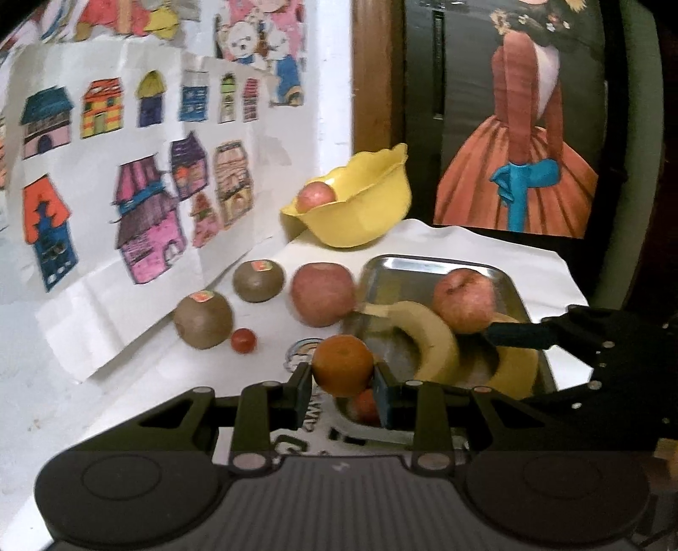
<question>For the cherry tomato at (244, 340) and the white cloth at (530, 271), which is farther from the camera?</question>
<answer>The white cloth.</answer>
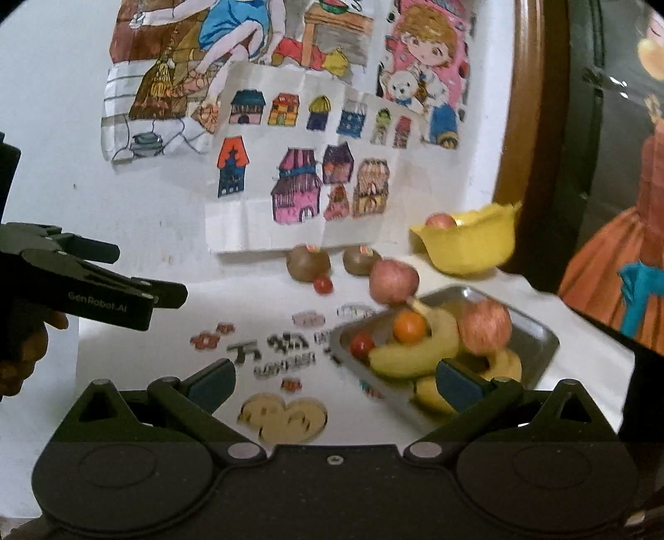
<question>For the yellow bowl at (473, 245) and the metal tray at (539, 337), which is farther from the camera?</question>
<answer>The yellow bowl.</answer>
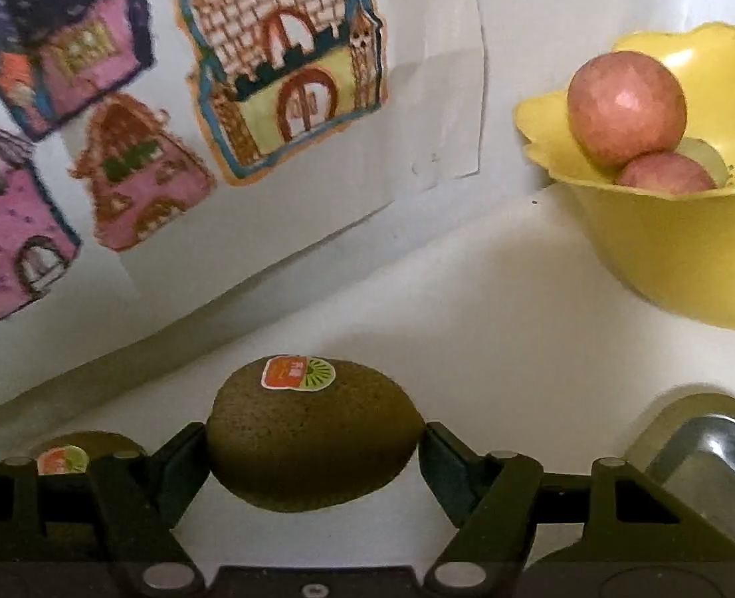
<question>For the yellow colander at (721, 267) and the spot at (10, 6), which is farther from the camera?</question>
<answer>The yellow colander at (721, 267).</answer>
